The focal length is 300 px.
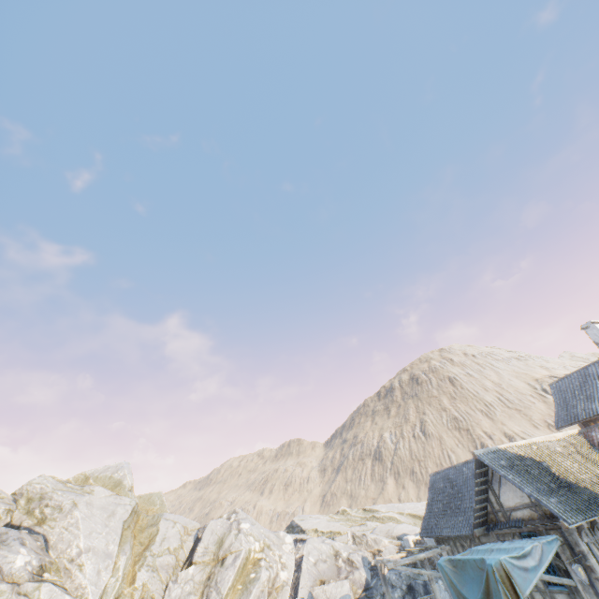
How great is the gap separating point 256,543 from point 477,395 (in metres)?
77.8

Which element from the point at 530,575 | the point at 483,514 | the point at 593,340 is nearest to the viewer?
the point at 530,575

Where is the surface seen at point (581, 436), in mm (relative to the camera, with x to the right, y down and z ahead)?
(15325, 7447, 16266)

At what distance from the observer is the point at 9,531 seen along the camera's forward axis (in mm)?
16203

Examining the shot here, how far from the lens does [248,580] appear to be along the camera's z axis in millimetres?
18047

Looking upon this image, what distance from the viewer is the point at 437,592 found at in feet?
55.1

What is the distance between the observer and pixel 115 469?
2373 cm

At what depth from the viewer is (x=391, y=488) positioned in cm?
6656

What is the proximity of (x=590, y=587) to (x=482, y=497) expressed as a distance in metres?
4.11

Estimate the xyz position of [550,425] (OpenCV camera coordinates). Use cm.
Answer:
(5168, 2589, 6159)

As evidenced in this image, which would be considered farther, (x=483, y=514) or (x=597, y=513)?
(x=483, y=514)

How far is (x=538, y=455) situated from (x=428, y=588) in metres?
11.0

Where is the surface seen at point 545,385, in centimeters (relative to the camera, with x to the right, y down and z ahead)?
(6132, 2137, 7475)

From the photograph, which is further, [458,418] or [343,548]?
[458,418]

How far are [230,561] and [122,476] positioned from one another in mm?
10883

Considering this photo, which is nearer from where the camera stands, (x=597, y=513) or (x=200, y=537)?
(x=597, y=513)

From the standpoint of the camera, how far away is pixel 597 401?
18.8 metres

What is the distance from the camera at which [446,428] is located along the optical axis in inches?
2913

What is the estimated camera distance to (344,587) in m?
18.8

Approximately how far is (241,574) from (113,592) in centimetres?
701

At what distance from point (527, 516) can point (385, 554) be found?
1487cm

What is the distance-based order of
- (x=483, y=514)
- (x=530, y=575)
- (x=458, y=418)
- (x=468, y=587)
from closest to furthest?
(x=530, y=575), (x=468, y=587), (x=483, y=514), (x=458, y=418)

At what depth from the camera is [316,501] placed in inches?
3140
